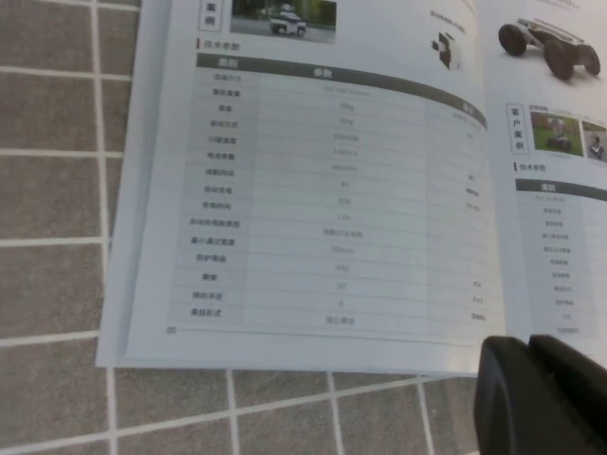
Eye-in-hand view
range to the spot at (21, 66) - 26.1 cm
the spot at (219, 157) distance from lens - 26.8 cm
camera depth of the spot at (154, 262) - 25.0 cm
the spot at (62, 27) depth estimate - 27.6 cm
